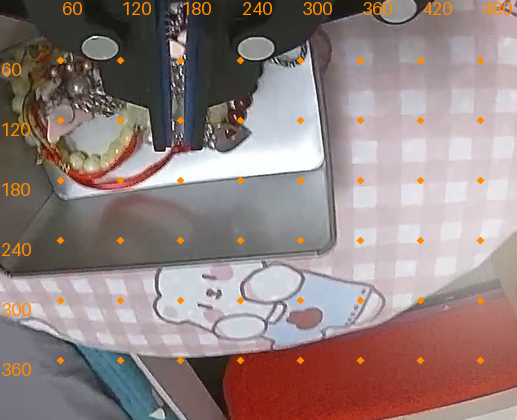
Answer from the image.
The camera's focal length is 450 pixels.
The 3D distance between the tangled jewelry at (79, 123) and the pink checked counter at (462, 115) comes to 18.1 cm.
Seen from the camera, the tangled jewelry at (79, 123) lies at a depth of 20.4 cm.
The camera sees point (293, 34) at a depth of 7.9 cm.
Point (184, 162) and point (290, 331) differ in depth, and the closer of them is point (184, 162).
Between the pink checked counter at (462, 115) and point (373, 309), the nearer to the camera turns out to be the pink checked counter at (462, 115).
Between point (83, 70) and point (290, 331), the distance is 19.0 cm.
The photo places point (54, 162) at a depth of 20.6 cm.
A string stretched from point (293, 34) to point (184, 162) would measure 14.4 cm.
